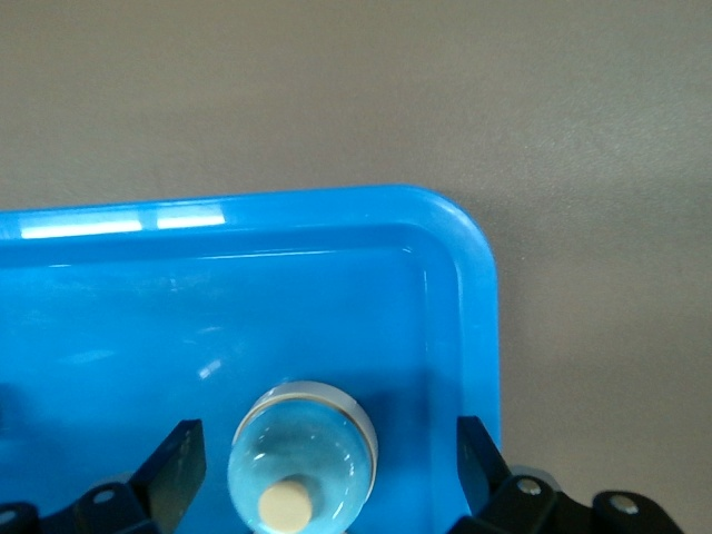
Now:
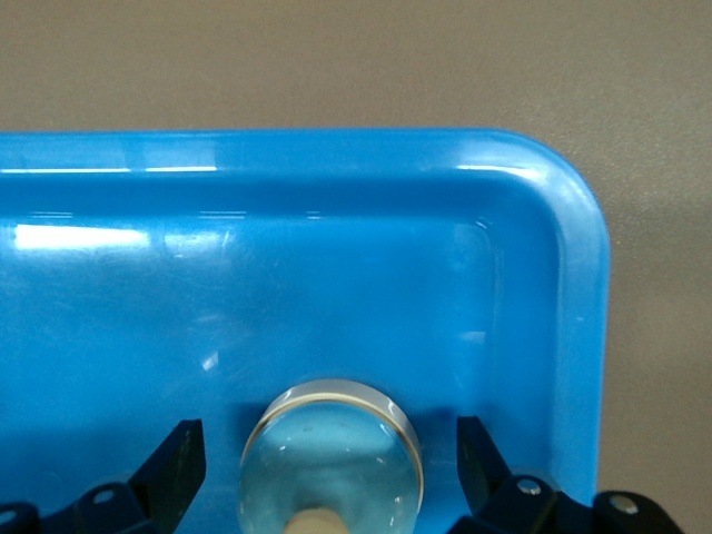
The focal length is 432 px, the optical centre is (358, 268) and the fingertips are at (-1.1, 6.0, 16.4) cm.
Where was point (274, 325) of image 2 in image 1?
[255, 340]
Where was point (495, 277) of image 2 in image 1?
[421, 292]
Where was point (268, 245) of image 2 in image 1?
[249, 277]
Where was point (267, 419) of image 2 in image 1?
[251, 415]
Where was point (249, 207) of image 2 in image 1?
[233, 249]
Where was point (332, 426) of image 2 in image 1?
[299, 419]
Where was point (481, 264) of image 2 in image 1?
[411, 282]
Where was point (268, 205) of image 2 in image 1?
[247, 247]
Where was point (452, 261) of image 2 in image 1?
[388, 282]
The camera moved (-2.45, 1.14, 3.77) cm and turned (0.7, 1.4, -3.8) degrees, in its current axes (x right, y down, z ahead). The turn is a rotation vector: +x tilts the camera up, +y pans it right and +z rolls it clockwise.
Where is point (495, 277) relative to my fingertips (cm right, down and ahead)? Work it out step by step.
Same point in image 1: (421, 292)
Lens distortion: small
Without the rotation = (421, 292) rotated by (-0.7, -1.4, 3.8) degrees = (408, 301)
Parallax in x = 408 - 495 = -87 px
Pixels from centre = 408 - 358 = 50 px
Depth = (focal length · move right - pixels from centre · move ahead) / parallax = (432 · (-2.45) - 50 · 3.77) / (-87) = (-1058.4 - 188.5) / (-87) = -1246.9 / (-87) = 14.3 cm
Right of the camera = (x - centre x) · depth / focal length = (495 - 358) · 14.3 / 432 = 4.5 cm
Down from the camera = (y - centre y) · depth / focal length = (277 - 268) · 14.3 / 432 = 0.3 cm
From the fingertips = (right, down, depth) - fingertips = (4.5, 0.3, 14.3) - (-1.1, 6.0, 16.4) = (5.6, -5.7, -2.1) cm
Would the fingertips close on that exact spot? no
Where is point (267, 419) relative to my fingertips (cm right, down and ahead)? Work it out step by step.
Same point in image 1: (251, 415)
Lens distortion: small
Without the rotation = (251, 415) rotated by (-0.7, -1.4, 3.8) degrees = (229, 414)
Parallax in x = 229 - 267 = -38 px
Pixels from centre = 229 - 358 = -129 px
Depth = (focal length · move right - pixels from centre · move ahead) / parallax = (432 · (-2.45) - (-129) · 3.77) / (-38) = (-1058.4 - (-486.33)) / (-38) = -572.07 / (-38) = 15.1 cm
Right of the camera = (x - centre x) · depth / focal length = (267 - 358) · 15.1 / 432 = -3.2 cm
Down from the camera = (y - centre y) · depth / focal length = (419 - 268) · 15.1 / 432 = 5.3 cm
From the fingertips = (right, down, depth) - fingertips = (-3.2, 5.3, 15.1) - (-1.1, 6.0, 16.4) = (-2.1, -0.7, -1.3) cm
Would the fingertips close on that exact spot? maybe
